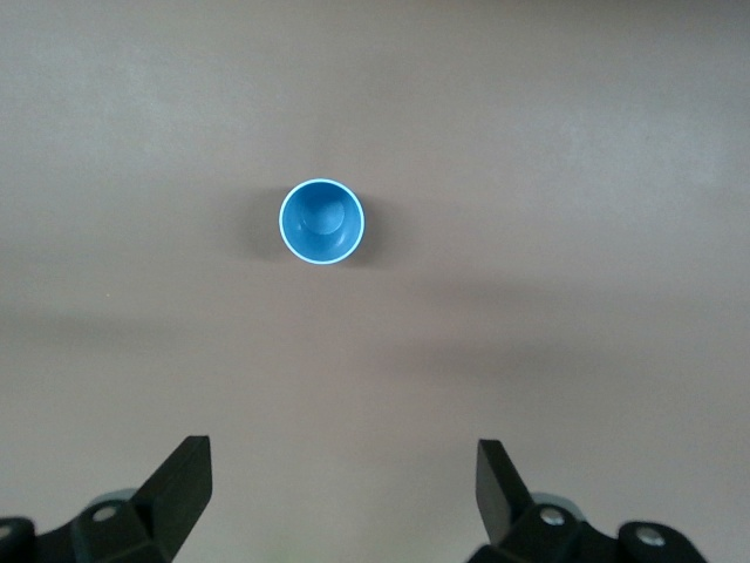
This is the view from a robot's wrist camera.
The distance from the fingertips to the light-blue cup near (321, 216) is 38.7 cm.
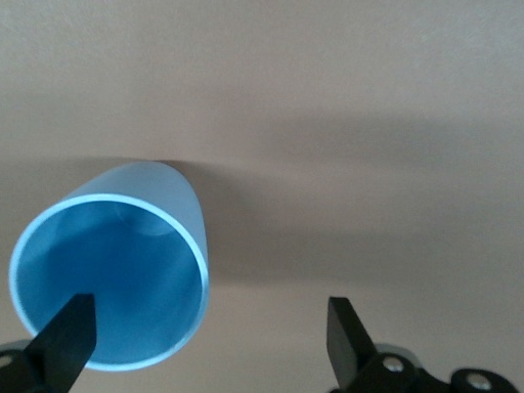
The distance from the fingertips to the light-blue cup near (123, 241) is 10.7 cm.
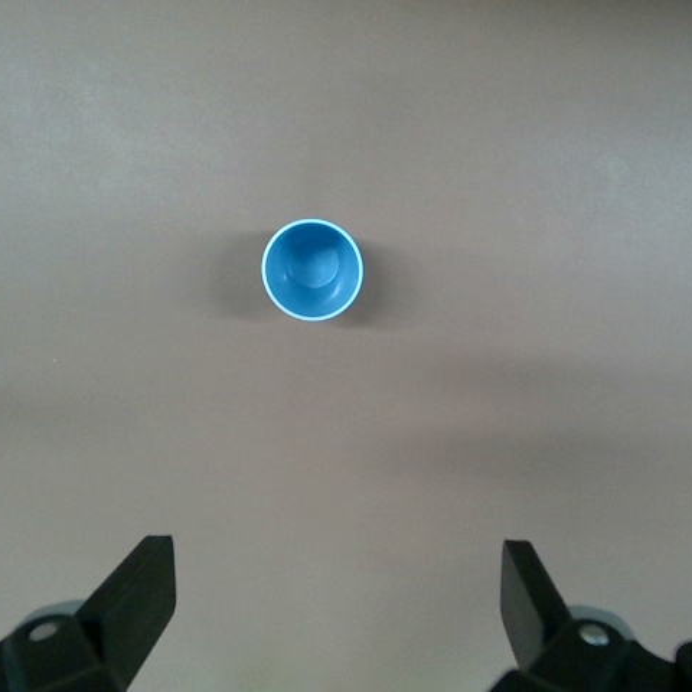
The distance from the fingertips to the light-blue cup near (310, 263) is 40.2 cm.
